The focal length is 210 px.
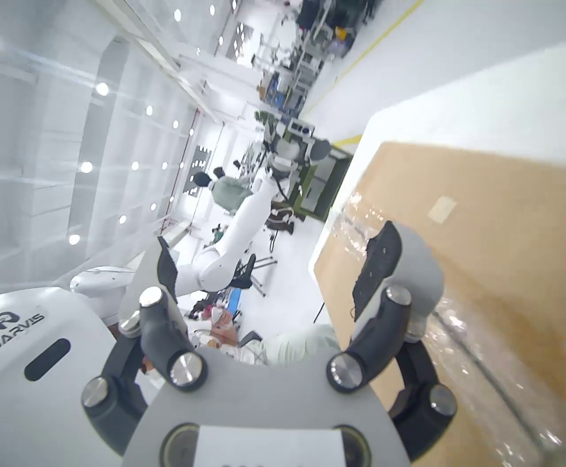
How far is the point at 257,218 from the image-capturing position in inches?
22.74

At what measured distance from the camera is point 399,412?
2.35 inches

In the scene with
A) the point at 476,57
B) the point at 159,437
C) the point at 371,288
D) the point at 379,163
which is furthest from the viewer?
the point at 476,57

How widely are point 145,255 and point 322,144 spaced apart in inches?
16.90

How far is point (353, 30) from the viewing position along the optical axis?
3.375m

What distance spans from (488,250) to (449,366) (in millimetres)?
83

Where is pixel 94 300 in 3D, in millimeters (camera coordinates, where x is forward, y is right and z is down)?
(446, -393, 162)

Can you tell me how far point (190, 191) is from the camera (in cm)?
644.9

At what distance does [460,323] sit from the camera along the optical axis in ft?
0.435

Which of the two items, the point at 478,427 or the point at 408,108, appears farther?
the point at 408,108

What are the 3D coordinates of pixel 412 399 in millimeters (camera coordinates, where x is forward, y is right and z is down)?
(60, 44, 54)

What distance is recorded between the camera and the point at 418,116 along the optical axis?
45.0 cm

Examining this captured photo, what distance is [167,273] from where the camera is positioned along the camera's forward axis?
0.100 metres

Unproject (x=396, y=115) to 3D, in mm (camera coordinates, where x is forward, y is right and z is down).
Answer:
(538, 332, -300)

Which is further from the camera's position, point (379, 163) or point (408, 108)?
point (408, 108)

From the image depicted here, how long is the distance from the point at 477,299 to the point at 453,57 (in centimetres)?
199.5

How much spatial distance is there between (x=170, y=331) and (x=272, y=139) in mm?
443

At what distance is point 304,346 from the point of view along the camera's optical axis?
88.1 cm

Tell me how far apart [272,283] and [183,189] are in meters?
4.667

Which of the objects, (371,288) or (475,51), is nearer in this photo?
(371,288)

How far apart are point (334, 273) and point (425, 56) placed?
2.254 meters

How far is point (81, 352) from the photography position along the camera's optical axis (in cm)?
30.0

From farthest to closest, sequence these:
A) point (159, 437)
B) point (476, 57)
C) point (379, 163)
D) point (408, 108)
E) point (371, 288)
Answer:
point (476, 57), point (408, 108), point (379, 163), point (371, 288), point (159, 437)
